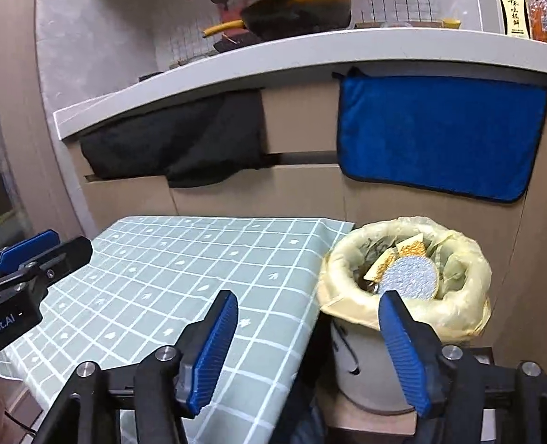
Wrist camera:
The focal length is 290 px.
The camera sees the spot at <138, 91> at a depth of 57.8 cm.
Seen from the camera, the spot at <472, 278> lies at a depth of 30.6 cm.
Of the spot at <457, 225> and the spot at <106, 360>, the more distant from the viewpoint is the spot at <457, 225>.
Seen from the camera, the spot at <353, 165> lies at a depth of 49.1 cm.
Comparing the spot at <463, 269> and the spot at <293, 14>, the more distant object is the spot at <293, 14>.
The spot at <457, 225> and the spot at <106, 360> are 63.1 cm apart.
